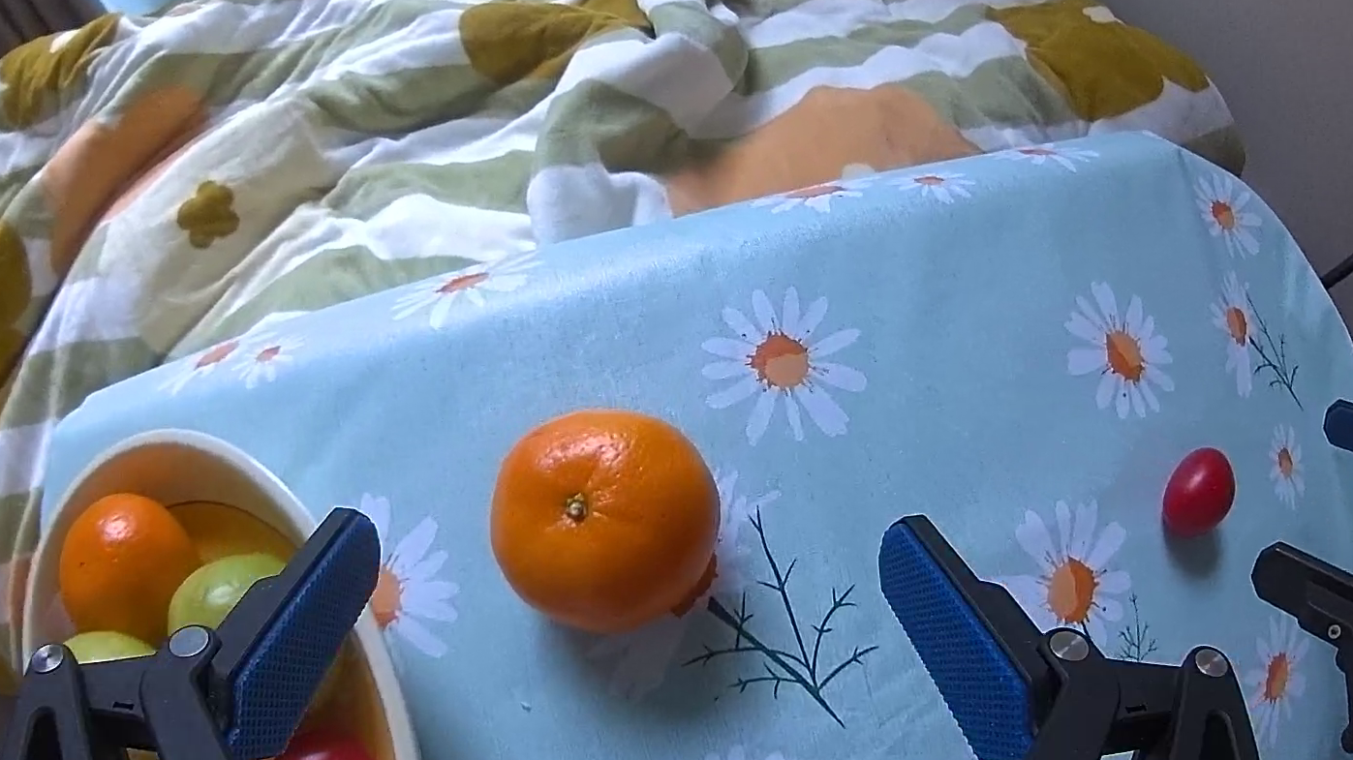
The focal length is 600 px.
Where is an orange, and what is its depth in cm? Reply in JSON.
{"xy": [604, 517], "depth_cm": 12.9}
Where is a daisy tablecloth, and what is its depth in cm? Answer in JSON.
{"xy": [927, 354], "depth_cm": 18.6}
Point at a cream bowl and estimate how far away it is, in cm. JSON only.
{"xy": [405, 732], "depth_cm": 11.7}
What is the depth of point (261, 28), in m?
0.549
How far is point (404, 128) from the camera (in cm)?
51.5
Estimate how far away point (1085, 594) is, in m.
0.144
